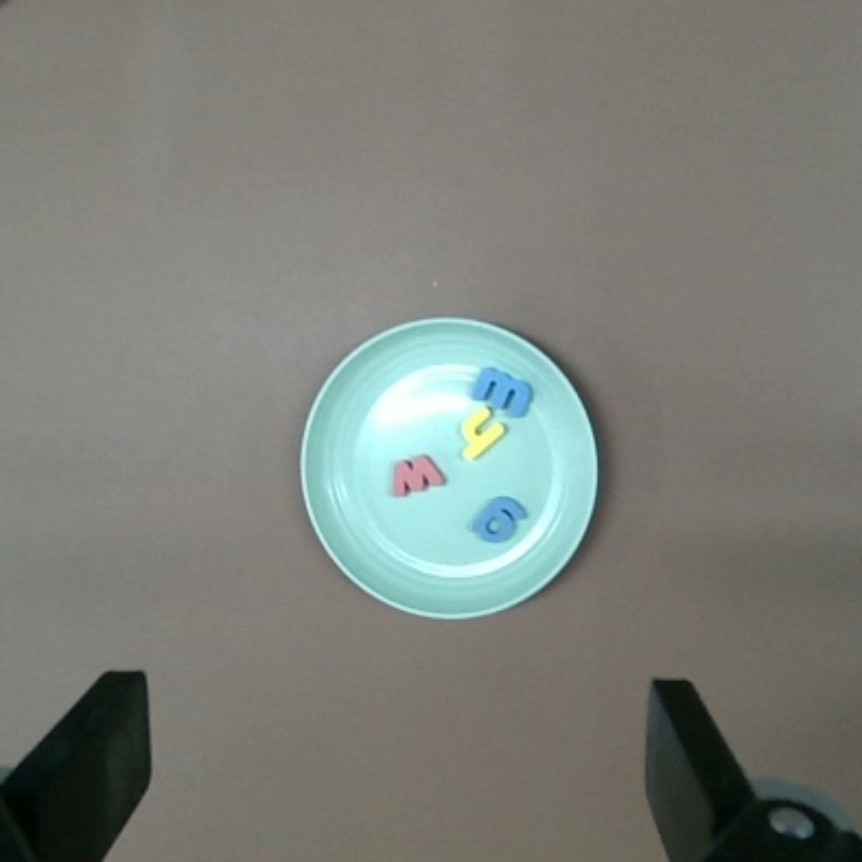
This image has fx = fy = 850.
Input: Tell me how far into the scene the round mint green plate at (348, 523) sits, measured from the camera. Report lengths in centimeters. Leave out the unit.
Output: 58.9
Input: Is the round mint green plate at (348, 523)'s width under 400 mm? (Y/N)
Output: Y
